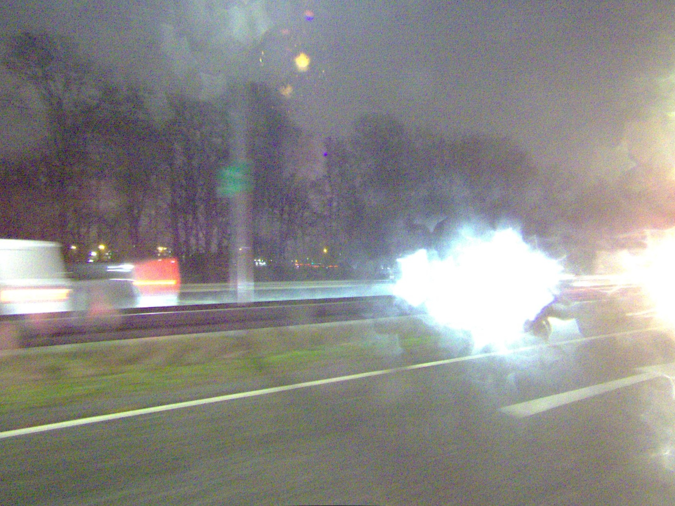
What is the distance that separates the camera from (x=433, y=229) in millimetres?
29748

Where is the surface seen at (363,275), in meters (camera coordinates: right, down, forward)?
(1.47, 1.21, 23.30)

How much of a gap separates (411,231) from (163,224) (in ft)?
49.9

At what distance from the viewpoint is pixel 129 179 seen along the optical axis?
18.0 metres

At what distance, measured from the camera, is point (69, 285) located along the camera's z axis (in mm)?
7384

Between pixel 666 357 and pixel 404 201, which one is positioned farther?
pixel 404 201

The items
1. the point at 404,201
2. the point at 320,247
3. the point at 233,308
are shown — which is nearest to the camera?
the point at 233,308

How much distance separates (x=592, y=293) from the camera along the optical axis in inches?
425

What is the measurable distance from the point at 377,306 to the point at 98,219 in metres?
16.5

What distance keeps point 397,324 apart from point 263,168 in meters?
25.9

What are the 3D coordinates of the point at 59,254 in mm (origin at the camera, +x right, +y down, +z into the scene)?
(-4986, 17, 7430)

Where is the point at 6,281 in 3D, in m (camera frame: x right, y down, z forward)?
(-5.54, 0.46, 6.93)

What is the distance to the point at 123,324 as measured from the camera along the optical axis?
525cm

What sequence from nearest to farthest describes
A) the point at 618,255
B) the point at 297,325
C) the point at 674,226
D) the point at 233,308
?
the point at 233,308
the point at 297,325
the point at 618,255
the point at 674,226

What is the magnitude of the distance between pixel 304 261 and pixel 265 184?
12.4 m

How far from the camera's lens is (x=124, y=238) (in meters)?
17.4

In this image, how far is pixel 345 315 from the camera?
6868 mm

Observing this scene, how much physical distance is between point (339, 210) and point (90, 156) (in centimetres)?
2519

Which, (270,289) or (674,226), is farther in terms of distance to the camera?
(674,226)

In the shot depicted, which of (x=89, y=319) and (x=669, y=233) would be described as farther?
(x=669, y=233)

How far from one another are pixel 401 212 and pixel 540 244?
11.2m

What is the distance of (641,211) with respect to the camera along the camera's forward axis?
2632 inches

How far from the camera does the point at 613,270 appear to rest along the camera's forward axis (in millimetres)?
38043
